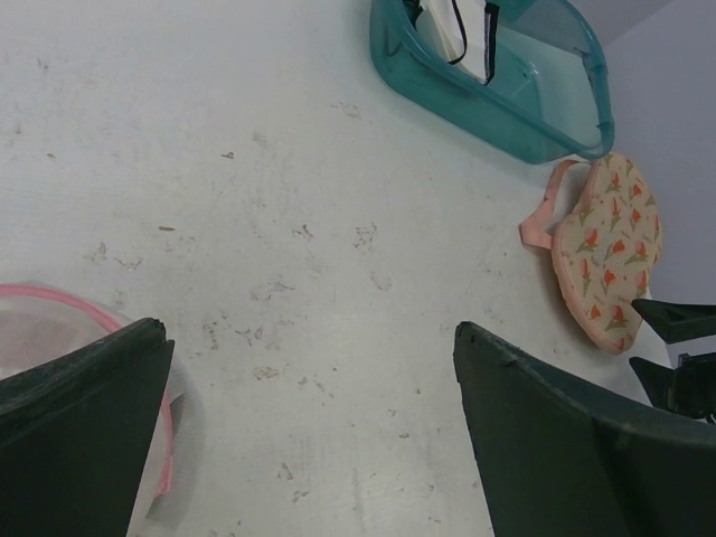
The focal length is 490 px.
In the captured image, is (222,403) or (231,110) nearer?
(222,403)

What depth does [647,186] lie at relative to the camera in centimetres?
73.3

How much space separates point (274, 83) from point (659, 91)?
660 mm

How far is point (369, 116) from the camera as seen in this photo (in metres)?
0.533

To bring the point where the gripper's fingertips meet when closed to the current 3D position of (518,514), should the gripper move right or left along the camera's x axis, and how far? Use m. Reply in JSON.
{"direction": "right", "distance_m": 0.048}

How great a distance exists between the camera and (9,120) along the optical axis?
33.3 centimetres

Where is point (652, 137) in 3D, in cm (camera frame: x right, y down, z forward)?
(47.3, -21.1, 80.8)

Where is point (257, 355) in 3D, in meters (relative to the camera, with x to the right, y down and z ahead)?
(-0.082, 0.071, 0.390)

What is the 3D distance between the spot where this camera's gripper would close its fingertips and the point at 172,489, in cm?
25.3

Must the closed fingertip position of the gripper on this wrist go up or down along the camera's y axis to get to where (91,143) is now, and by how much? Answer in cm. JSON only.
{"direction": "up", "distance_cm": 11.6}

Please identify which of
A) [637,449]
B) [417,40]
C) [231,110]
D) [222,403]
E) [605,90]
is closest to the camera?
[637,449]

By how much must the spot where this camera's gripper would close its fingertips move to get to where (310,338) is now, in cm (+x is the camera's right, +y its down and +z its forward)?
(-2.7, 4.2, 27.1)

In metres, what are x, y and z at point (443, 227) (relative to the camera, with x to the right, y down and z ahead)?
(0.094, -0.045, 0.549)

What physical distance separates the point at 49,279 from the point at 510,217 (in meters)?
0.509

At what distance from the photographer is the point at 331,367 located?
423 mm

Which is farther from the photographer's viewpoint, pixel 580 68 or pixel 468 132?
pixel 580 68

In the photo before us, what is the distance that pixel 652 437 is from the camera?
2.57 inches

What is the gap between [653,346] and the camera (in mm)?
715

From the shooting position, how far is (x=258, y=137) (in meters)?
0.447

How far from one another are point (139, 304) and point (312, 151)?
8.85 inches

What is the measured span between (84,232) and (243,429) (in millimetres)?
189

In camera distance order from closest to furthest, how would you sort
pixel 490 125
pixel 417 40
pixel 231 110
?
pixel 231 110, pixel 417 40, pixel 490 125

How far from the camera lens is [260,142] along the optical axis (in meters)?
0.447

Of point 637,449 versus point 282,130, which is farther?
point 282,130

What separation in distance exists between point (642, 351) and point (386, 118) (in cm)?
48.7

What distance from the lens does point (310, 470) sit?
0.387m

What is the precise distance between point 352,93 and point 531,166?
288 millimetres
